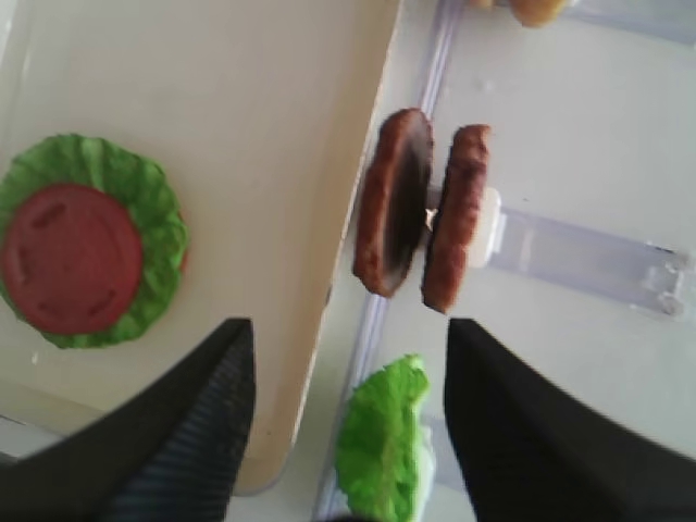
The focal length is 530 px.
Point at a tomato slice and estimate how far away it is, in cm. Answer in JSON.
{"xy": [71, 256], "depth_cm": 29.8}
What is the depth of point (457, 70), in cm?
30.5
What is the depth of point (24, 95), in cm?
33.4
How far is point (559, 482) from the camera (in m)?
0.063
